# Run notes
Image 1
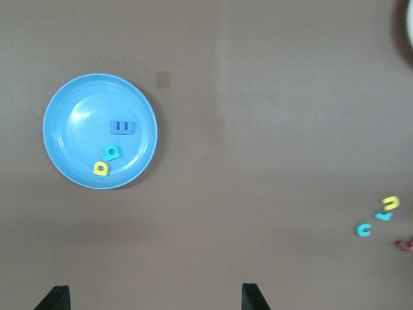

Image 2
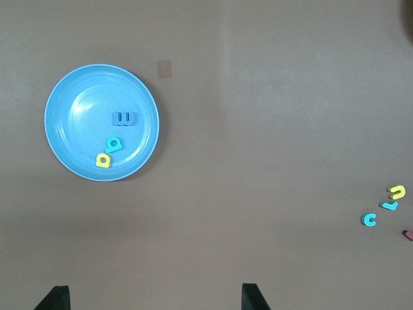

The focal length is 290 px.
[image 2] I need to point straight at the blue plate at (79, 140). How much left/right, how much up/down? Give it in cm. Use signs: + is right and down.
[-16.2, -10.3]
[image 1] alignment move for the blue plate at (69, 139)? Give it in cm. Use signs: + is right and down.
[-18.1, -10.4]
